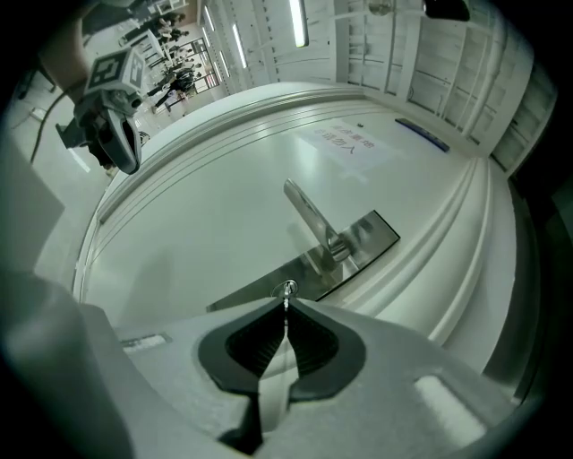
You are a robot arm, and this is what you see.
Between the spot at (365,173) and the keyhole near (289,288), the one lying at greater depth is the spot at (365,173).
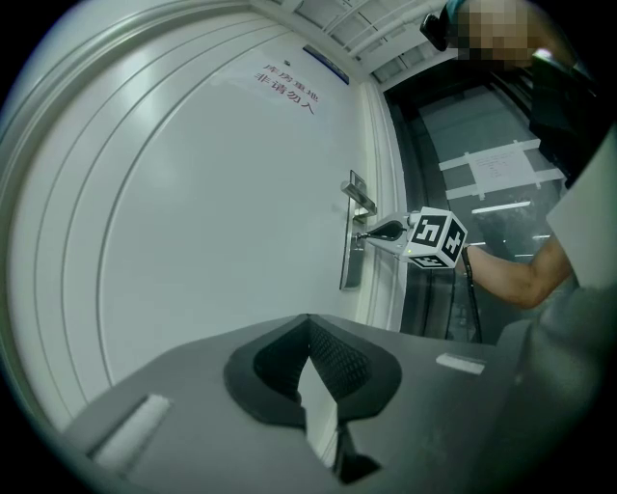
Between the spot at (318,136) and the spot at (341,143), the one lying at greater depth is the spot at (341,143).
